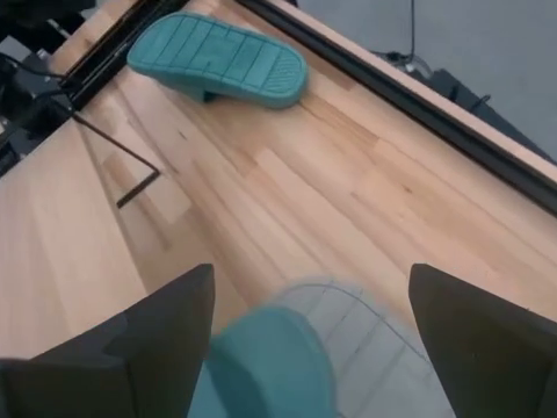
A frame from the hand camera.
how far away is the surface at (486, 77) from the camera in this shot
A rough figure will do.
Maybe 128 cm.

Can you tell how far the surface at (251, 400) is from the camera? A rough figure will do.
Depth: 21 cm.

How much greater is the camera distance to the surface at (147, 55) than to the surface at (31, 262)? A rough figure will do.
Roughly 16 cm.

